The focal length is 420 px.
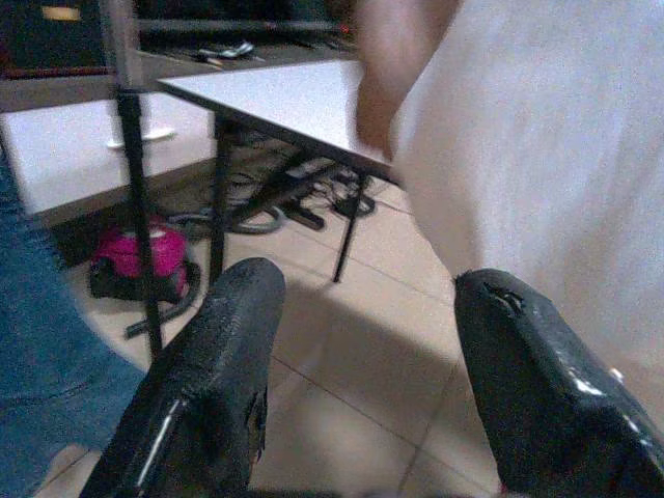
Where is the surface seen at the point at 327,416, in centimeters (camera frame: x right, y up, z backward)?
(-1.7, -36.8, -93.2)

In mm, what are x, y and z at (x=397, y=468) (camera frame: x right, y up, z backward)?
(130, -453, -872)

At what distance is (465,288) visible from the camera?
93mm

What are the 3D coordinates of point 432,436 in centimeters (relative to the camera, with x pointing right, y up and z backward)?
(21.7, -41.7, -94.3)

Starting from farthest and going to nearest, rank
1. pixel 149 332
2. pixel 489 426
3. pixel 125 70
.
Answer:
pixel 149 332 > pixel 125 70 > pixel 489 426

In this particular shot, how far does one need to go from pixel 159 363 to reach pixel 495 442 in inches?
2.37

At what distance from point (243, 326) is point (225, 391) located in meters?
0.01

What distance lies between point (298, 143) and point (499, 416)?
0.47 metres

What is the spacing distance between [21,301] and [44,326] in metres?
0.03

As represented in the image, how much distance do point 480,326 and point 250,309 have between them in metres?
0.04

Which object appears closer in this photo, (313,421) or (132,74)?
(132,74)

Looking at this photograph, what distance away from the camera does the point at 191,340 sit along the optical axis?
2.61 inches

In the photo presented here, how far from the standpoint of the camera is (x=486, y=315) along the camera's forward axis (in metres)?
0.08

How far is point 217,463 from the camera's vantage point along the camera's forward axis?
0.06 metres

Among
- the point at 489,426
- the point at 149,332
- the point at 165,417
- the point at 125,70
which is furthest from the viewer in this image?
the point at 149,332

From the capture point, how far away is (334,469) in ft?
2.76

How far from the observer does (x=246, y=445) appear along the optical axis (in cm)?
6.9

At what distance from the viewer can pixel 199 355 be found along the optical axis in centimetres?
6.4

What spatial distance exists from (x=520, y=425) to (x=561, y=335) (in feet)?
0.05

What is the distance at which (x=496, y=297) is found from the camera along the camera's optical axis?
80 mm

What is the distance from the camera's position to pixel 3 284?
27.9 cm

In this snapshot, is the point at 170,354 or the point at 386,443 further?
the point at 386,443

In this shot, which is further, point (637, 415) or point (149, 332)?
point (149, 332)
